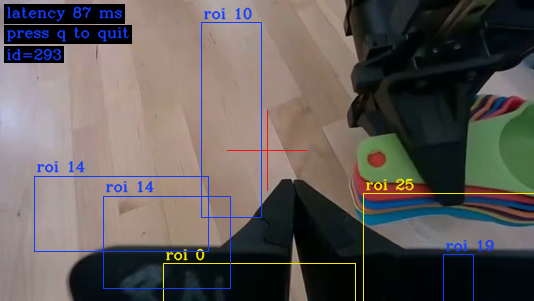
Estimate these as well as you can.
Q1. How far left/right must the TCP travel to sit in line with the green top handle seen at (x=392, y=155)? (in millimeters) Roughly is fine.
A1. Right: 60 mm

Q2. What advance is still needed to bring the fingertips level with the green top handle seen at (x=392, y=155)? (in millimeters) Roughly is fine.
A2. Approximately 47 mm

